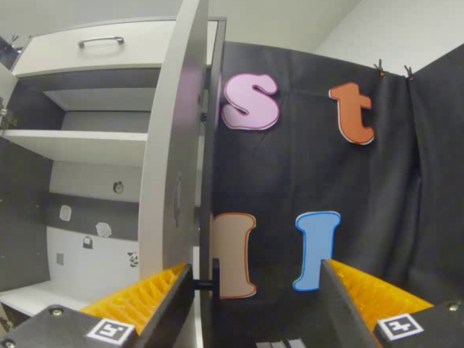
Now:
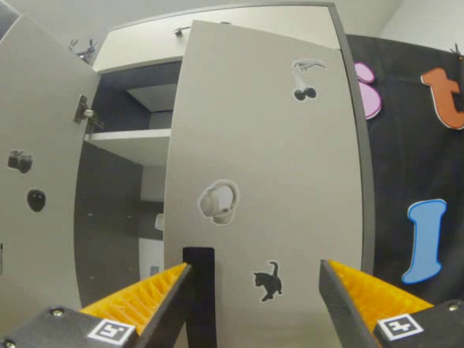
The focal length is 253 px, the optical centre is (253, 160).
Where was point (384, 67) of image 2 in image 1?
[291, 80]
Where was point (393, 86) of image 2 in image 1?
[296, 98]
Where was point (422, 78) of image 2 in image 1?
[330, 92]
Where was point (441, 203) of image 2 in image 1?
[334, 215]
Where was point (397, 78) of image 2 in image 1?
[302, 91]
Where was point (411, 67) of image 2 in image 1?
[321, 81]
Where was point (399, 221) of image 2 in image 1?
[286, 230]
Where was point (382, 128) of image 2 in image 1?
[276, 138]
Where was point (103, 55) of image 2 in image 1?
[24, 60]
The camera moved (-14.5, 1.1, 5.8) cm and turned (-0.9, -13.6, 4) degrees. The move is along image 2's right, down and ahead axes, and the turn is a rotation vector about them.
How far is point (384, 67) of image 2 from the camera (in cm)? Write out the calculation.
Match in image 1: (291, 80)
Lens distortion: too large to triangulate
Depth by eye ~ 75.3 cm
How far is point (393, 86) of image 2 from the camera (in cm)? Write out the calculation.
Match in image 1: (296, 98)
Lens distortion: too large to triangulate
Depth by eye ~ 73.6 cm
